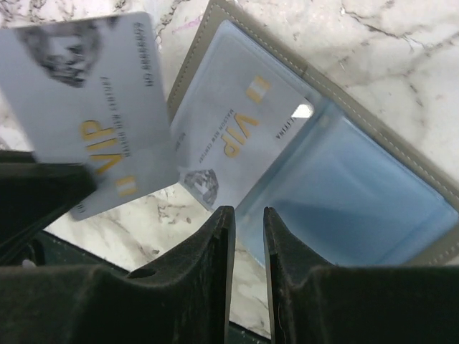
For someone standing opposite the camera and facing it, is the silvery-white credit card at (243,114) to their right or left of the silvery-white VIP card at (74,69)?
Options: left | right
-> left
In the camera image, does the silvery-white VIP card at (74,69) fail to be on the gripper's right?
Options: yes | no
-> yes
Poking the card holder at (363,198) so it moves toward the image's vertical centre line: right or left side?
Options: right | left
-> right
Moving the card holder at (363,198) away from the photo's centre by pushing: which side is the pusher on, left or right?
Options: left | right
-> left
